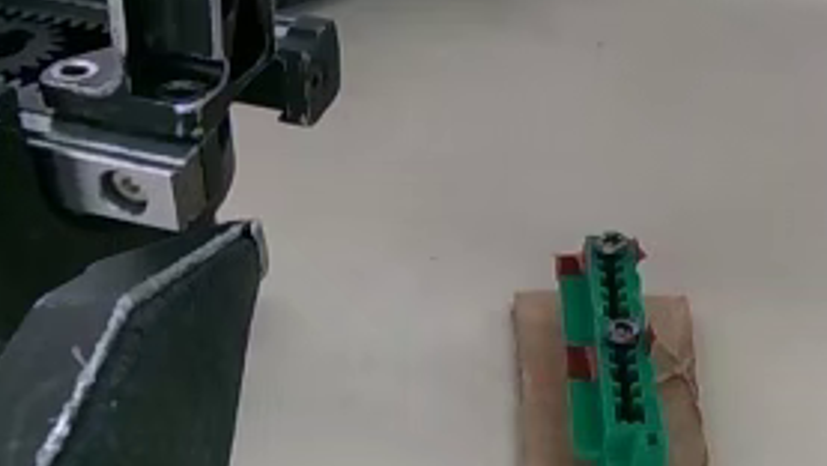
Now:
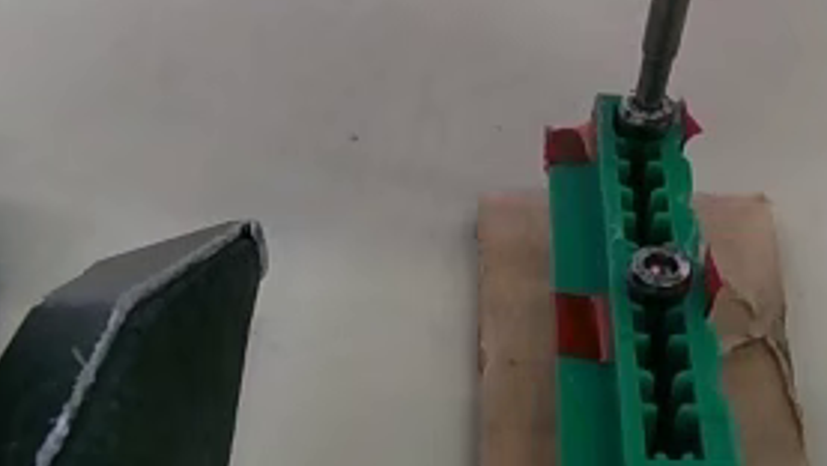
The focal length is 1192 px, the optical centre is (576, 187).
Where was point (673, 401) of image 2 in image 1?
[630, 396]
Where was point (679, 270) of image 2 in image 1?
[633, 330]
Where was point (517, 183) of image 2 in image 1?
[539, 287]
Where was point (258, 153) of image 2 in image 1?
[374, 265]
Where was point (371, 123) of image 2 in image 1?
[443, 248]
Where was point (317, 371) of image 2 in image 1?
[424, 391]
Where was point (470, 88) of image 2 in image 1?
[503, 227]
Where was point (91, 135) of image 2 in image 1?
[267, 251]
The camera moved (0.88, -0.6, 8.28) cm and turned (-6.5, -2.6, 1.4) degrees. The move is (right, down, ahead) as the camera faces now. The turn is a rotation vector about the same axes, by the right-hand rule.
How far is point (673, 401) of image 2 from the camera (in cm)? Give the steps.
Match in image 1: (630, 396)
Lens distortion: small
Without the rotation = (630, 396) rotated by (6.5, 2.6, -1.4) degrees = (687, 257)
Shift in y = 257 − 401 = -144 px
Pixels from centre = 257 − 187 = 70 px
Depth = (focal length × move down − pixels from centre × move ahead) ÷ shift = (1192 × (-0.6) − 70 × 8.28) ÷ (-144) = (-715.2 − 579.6) ÷ (-144) = -1294.8 ÷ (-144) = 9.0 cm
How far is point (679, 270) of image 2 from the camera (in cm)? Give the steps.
Match in image 1: (633, 330)
Lens distortion: small
Without the rotation = (633, 330) rotated by (6.5, 2.6, -1.4) degrees = (689, 192)
Shift in y = 192 − 270 = -78 px
Pixels from centre = 192 − 187 = 5 px
Depth = (focal length × move down − pixels from centre × move ahead) ÷ shift = (1192 × (-0.6) − 5 × 8.28) ÷ (-78) = (-715.2 − 41.4) ÷ (-78) = -756.6 ÷ (-78) = 9.7 cm
